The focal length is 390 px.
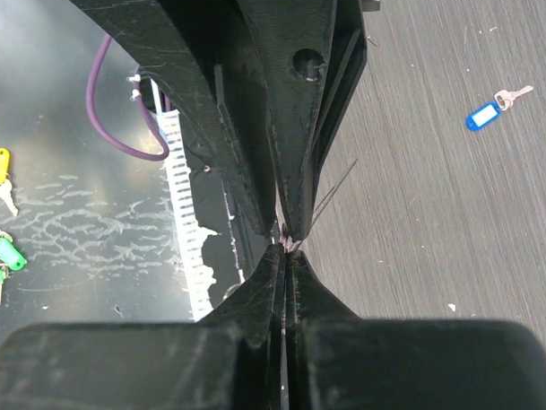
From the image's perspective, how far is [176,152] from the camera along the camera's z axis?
1.683 feet

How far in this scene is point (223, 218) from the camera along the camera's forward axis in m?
0.501

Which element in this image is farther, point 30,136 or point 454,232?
point 30,136

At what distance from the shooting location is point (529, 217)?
0.472 metres

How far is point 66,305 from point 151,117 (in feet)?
0.868

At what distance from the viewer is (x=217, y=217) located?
0.501 metres

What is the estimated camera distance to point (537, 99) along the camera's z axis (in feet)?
1.587

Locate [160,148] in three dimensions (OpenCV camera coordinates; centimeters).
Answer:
(-14.6, -7.4, 51.6)

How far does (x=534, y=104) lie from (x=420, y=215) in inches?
8.31

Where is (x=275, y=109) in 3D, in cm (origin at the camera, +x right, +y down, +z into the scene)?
(0.1, -2.6, 10.6)

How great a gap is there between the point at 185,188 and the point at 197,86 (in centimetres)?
41.3

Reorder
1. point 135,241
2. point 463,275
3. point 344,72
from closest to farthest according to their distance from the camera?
point 344,72 < point 463,275 < point 135,241

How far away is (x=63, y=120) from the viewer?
53.0 cm

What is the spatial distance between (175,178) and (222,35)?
41.9 centimetres

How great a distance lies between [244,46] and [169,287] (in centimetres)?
42.7

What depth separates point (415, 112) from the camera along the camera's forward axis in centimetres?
49.5

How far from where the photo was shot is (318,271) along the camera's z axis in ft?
1.599

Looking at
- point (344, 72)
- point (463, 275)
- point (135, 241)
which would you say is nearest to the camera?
point (344, 72)

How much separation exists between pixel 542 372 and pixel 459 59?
0.555m

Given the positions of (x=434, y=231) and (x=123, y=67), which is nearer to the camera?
(x=434, y=231)

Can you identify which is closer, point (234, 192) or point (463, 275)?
point (234, 192)

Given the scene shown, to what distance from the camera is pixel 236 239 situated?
0.498 meters

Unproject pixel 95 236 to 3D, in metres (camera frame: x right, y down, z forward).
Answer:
(-0.229, 0.041, 0.512)
